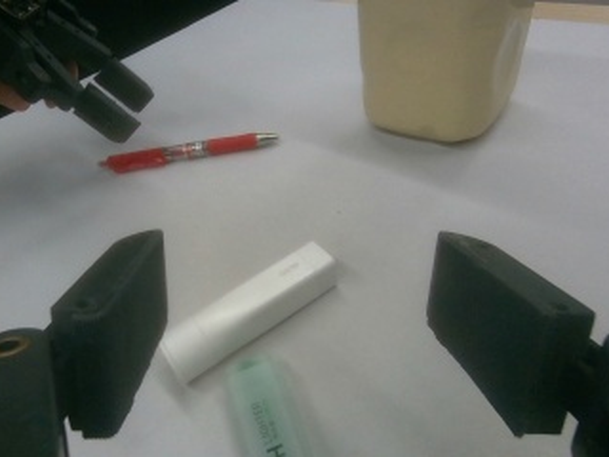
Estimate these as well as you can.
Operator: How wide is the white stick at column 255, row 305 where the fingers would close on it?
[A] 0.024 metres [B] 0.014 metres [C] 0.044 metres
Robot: A
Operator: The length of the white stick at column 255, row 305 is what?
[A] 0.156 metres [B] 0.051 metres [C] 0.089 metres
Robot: C
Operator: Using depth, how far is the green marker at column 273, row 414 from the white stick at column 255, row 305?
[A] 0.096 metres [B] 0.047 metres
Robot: B
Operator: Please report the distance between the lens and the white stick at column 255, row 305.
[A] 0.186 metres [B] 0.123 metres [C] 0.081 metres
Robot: A
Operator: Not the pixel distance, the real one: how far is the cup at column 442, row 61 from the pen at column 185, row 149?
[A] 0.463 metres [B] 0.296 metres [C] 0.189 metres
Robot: C
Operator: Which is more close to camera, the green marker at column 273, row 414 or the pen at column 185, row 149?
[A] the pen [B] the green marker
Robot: B
